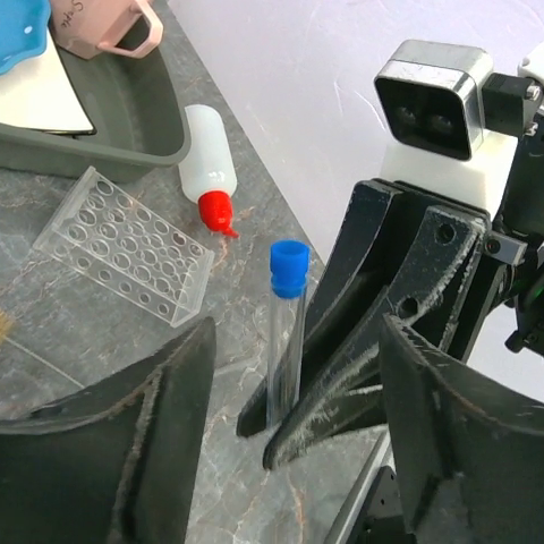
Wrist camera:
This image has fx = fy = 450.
**Question:** Tell me the width of the blue-capped tube at 289,255 in the real world.
**Answer:** 0.01 metres wide.

**Question:** The blue-capped tube at 289,255 or the red-capped squeeze bottle at 209,178, which one's closer?
**Answer:** The blue-capped tube.

**Question:** How much distance lies between the grey tray at 128,96 and the red-capped squeeze bottle at 209,178, point to point?
**Answer:** About 0.13 metres apart.

**Question:** How far away does the grey tray at 128,96 sit from the point where this was shot?
**Answer:** The camera is 0.48 metres from the grey tray at 128,96.

